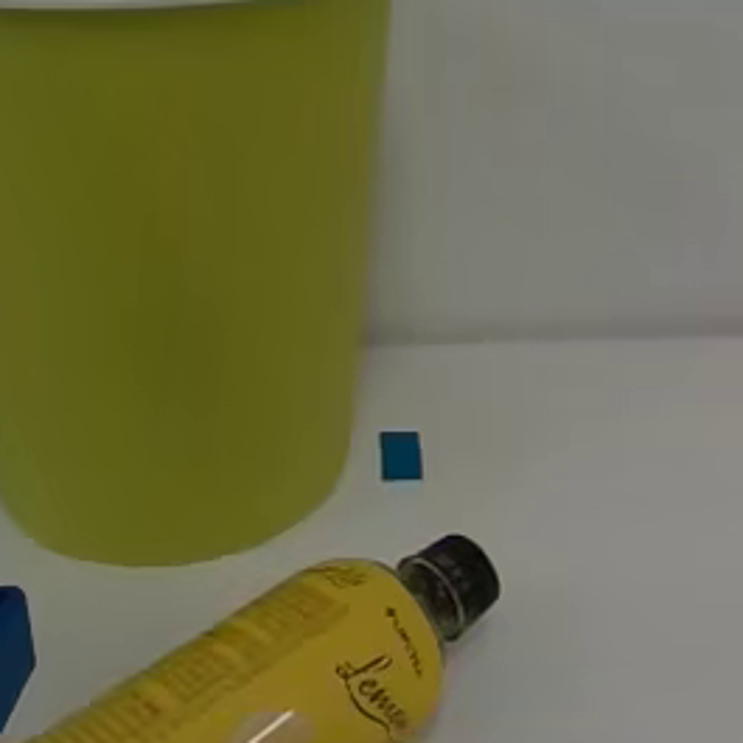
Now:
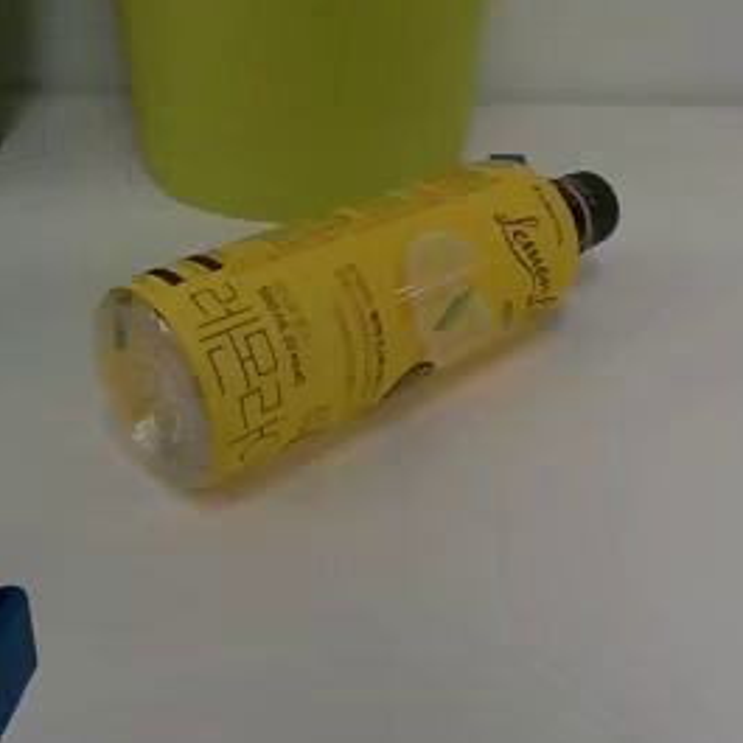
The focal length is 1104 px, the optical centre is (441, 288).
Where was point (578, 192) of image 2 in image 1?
[448, 577]
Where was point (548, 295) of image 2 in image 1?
[406, 732]
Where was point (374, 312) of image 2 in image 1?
out of view
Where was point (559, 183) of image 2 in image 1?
[426, 569]
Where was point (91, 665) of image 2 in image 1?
out of view
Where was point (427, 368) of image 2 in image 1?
out of view
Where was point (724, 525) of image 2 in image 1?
out of view
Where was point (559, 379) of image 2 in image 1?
out of view
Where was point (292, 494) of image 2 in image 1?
out of view
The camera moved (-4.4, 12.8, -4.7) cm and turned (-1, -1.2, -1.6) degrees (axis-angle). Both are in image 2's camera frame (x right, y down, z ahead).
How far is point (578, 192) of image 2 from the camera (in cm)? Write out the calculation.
Same point in image 1: (448, 577)
Lens distortion: small
Without the rotation = (448, 577) rotated by (1, 1.2, 1.6) degrees = (463, 557)
Disparity in y = 557 - 192 = 365 px
Pixels from centre = 557 - 288 = 269 px
Depth = (focal length * move down - pixels from centre * move ahead) / disparity = (1104 * 12.8 - 269 * (-4.7)) / 365 = (14131.2 - (-1264.3)) / 365 = 15395.5 / 365 = 42.2 cm
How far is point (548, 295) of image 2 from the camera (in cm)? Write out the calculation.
Same point in image 1: (406, 732)
Lens distortion: small
Without the rotation = (406, 732) rotated by (1, 1.2, 1.6) degrees = (417, 709)
Disparity in y = 709 - 295 = 414 px
Pixels from centre = 709 - 288 = 421 px
Depth = (focal length * move down - pixels from centre * move ahead) / disparity = (1104 * 12.8 - 421 * (-4.7)) / 414 = (14131.2 - (-1978.7)) / 414 = 16109.9 / 414 = 38.9 cm
